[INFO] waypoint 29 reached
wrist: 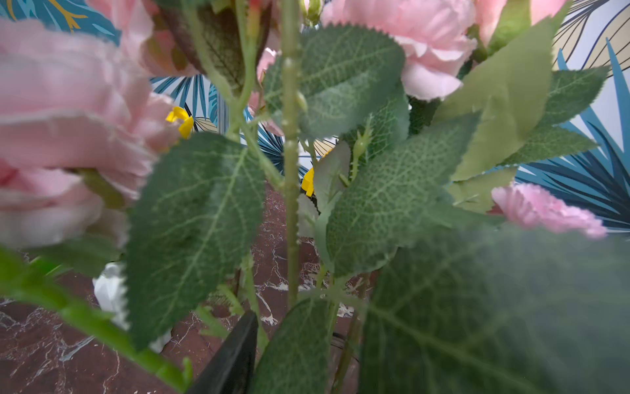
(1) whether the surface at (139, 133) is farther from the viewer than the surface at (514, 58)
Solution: No.
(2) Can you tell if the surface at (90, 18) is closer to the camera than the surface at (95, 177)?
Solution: No.
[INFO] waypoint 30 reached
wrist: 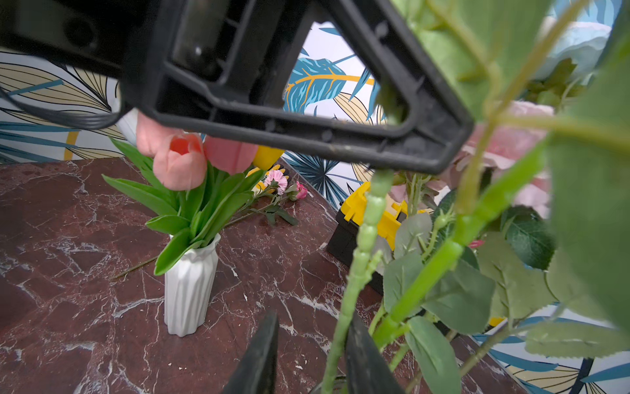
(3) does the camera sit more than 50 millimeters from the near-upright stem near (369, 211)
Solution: Yes.
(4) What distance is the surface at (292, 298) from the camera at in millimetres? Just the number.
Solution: 452
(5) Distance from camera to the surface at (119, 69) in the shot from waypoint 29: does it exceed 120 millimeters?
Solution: No.
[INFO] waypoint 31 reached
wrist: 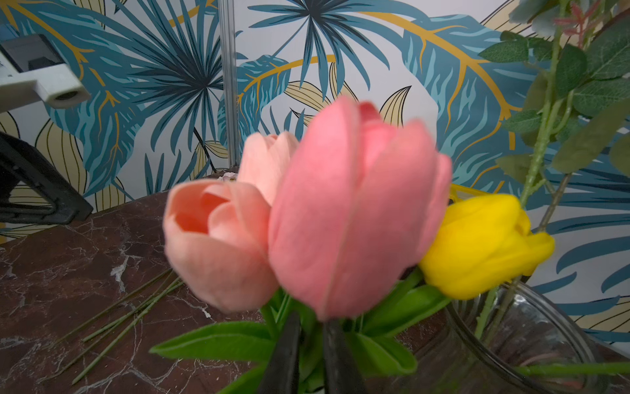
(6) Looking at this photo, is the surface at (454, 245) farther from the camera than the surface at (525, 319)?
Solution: No.
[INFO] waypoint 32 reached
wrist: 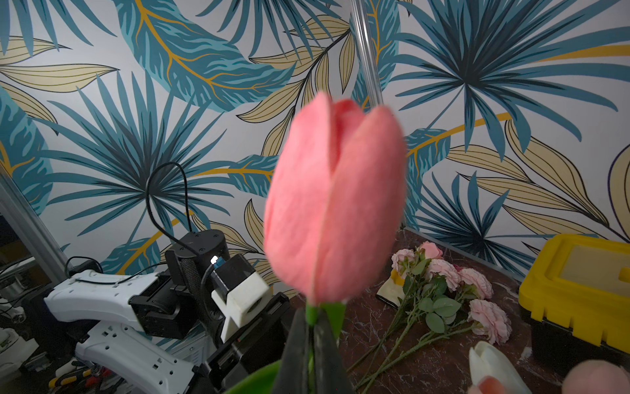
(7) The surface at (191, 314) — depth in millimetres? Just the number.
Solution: 294
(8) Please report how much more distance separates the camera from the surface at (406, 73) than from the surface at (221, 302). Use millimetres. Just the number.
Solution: 475
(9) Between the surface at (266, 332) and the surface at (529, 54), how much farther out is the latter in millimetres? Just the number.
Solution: 193
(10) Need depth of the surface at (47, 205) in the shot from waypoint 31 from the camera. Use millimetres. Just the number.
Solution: 179
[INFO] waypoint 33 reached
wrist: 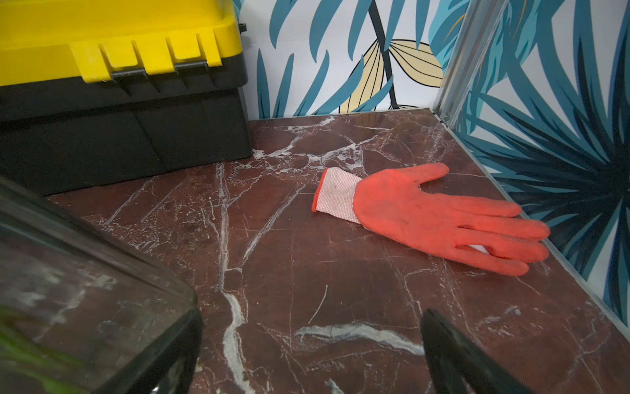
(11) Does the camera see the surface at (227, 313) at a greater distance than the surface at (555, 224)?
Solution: No.
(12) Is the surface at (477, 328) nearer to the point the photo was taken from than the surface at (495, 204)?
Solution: Yes.
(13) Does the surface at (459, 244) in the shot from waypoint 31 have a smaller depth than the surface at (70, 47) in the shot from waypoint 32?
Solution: Yes.
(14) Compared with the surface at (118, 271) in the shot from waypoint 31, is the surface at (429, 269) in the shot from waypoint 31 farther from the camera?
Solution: No.
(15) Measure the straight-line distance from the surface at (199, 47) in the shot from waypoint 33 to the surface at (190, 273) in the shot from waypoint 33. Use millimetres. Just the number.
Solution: 202
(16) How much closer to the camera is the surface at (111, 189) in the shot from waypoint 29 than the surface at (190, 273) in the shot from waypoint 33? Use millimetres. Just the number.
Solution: 151
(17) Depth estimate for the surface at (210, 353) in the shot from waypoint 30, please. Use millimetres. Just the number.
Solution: 336
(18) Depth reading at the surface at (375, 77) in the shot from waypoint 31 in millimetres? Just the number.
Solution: 521
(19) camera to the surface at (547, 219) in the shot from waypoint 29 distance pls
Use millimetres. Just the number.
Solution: 101
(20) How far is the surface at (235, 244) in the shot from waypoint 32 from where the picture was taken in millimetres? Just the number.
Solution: 718
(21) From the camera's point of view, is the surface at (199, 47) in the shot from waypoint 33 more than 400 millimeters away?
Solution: No.
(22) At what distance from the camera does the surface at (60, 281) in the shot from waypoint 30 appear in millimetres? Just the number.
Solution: 333
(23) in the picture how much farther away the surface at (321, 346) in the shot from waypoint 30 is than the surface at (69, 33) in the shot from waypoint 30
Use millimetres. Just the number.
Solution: 351
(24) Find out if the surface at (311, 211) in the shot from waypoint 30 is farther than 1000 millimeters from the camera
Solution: No.
